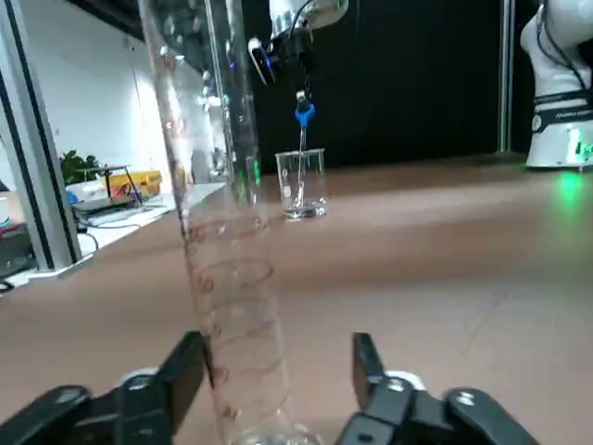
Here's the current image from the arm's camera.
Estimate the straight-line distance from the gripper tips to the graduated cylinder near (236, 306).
39 millimeters in a straight line.
